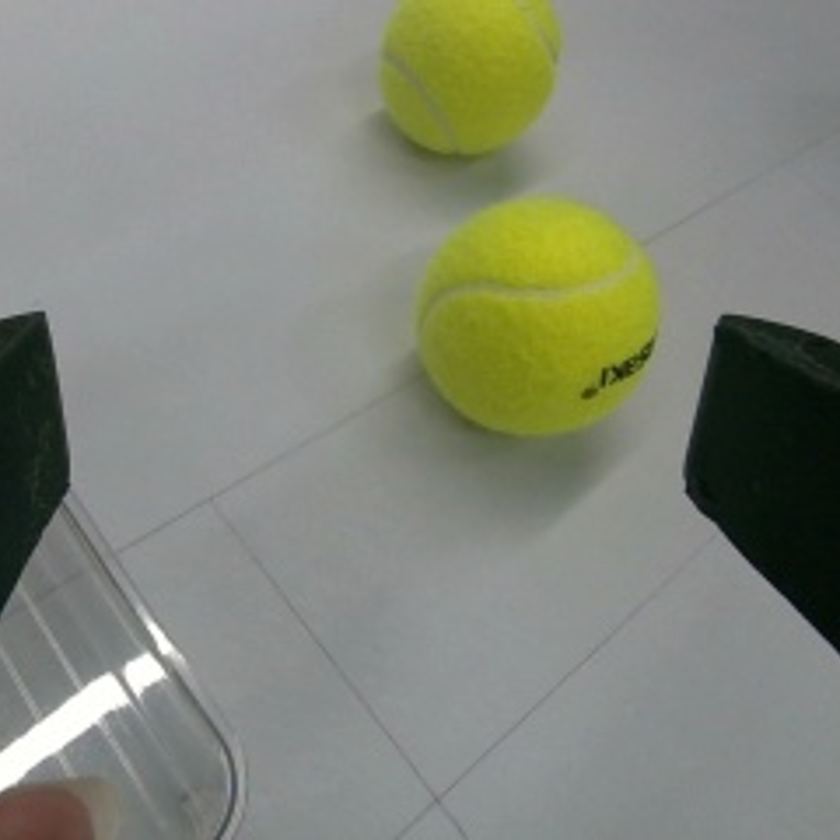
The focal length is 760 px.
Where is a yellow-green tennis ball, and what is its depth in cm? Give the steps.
Location: (470, 50)
Endpoints: (383, 77), (554, 77)
Apparent size = 554 − 383 = 171 px
True size ≈ 6.1 cm
Distance from the camera = focal length × true size ÷ apparent size = 760 × 6.1 ÷ 171 = 27.1 cm
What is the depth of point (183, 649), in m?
0.179
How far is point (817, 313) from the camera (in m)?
0.287
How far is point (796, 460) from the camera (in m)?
0.081
